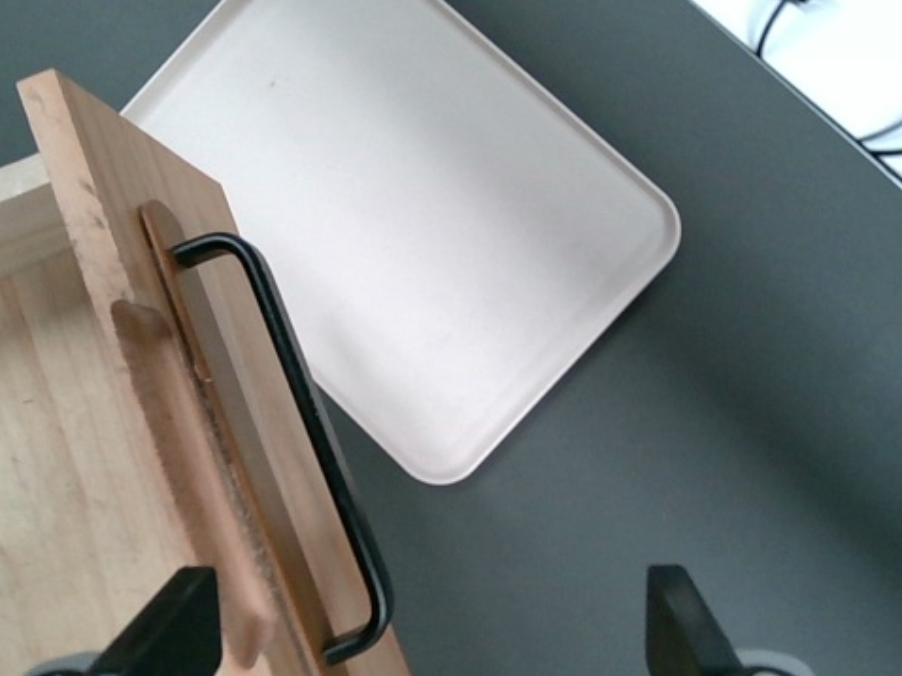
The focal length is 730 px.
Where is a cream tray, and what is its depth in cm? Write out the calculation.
Location: (408, 197)
Endpoints: (203, 21), (571, 365)
Size in pixels = sqrt((571 - 203)^2 + (365 - 21)^2) = 504 px
True size: about 38.4 cm
Depth = focal length * true size / size in pixels = 730 * 38.4 / 504 = 55.6 cm
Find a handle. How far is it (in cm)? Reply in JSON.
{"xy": [314, 418], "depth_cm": 26.5}
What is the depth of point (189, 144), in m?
0.560
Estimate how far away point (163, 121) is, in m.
0.563
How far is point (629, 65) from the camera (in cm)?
53.4
